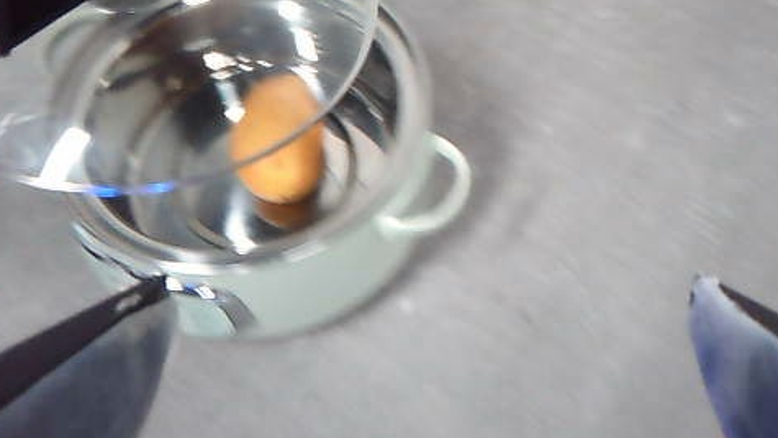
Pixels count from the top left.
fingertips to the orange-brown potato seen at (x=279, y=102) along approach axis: 36.4 cm
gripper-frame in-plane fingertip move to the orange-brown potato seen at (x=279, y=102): 10.5 cm to the left, then 7.9 cm down
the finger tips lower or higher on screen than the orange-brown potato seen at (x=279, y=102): lower
